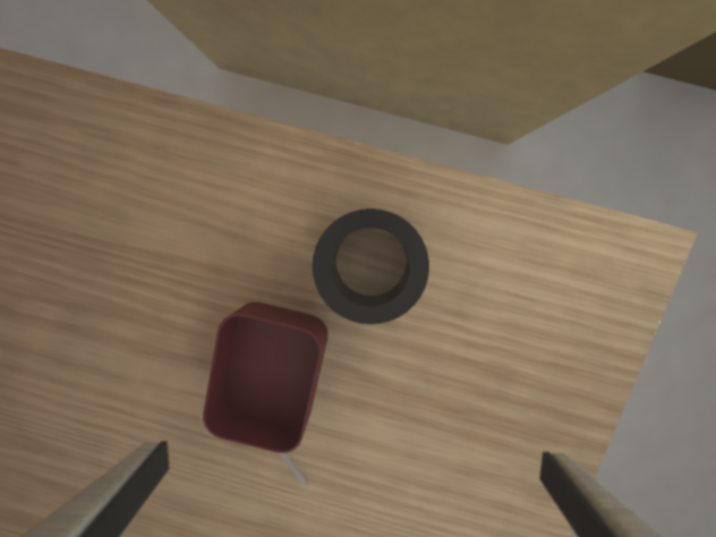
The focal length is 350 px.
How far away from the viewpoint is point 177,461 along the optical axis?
433mm

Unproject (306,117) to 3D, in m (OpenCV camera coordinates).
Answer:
(-0.163, -0.476, 1.110)

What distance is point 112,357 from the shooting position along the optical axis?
16.41 inches

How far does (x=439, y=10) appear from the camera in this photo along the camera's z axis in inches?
20.65

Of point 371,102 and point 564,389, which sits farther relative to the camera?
point 371,102

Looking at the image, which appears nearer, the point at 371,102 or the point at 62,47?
the point at 371,102

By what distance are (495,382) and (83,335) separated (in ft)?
1.58

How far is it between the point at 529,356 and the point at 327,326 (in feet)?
0.74

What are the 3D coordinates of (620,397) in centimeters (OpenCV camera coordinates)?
(29.1, 14.3, 39.2)

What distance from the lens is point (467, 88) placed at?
2.519ft

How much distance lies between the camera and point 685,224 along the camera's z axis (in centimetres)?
109.9

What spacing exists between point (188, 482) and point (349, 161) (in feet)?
1.42

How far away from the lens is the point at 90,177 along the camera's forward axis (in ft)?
1.27

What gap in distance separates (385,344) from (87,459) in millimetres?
402

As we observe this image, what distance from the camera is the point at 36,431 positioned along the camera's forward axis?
0.44 metres

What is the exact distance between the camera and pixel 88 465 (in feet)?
1.44

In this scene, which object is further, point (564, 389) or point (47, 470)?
point (47, 470)
